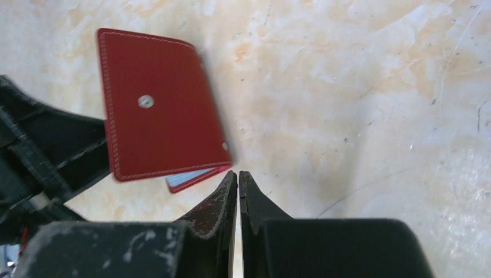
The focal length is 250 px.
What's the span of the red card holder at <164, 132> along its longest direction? 0.130 meters
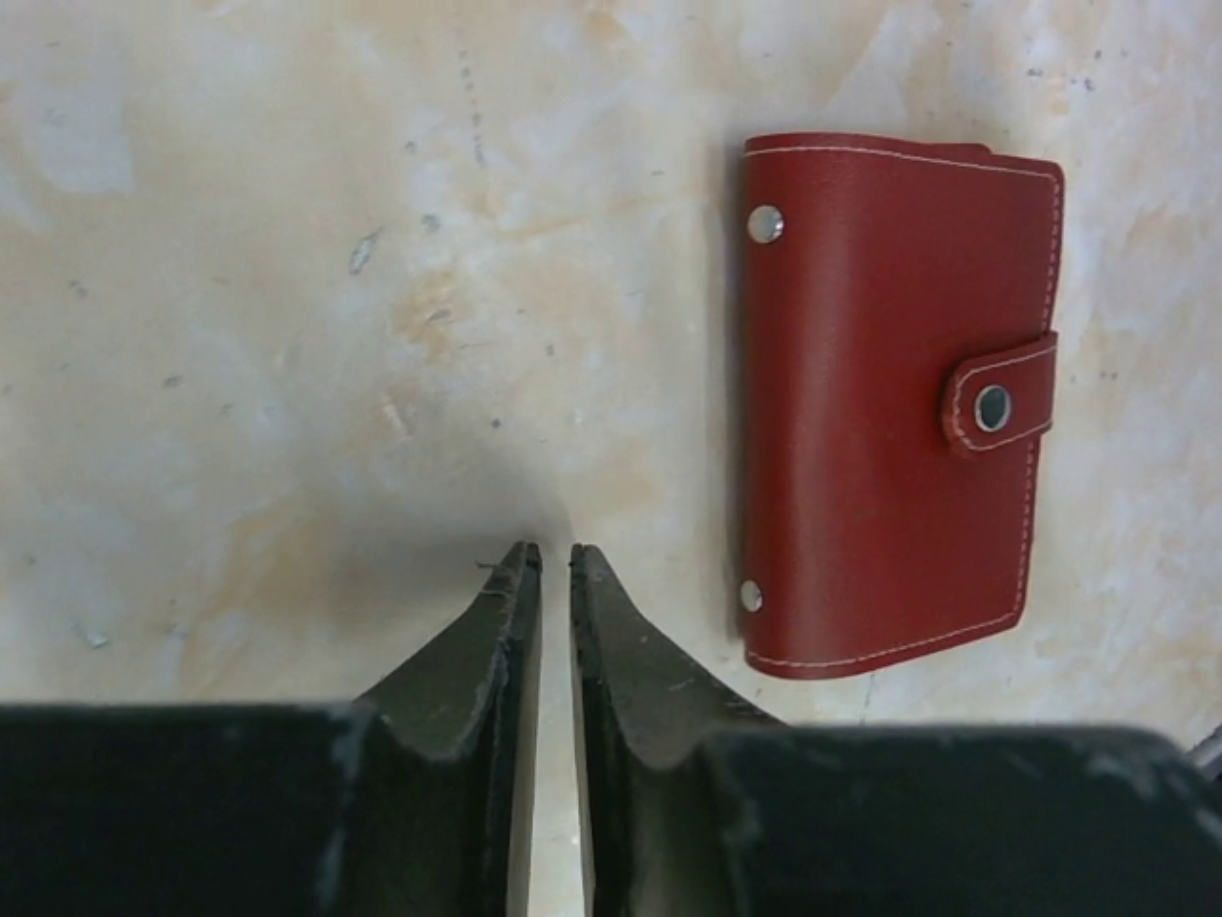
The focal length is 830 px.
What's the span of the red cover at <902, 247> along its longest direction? 0.105 meters
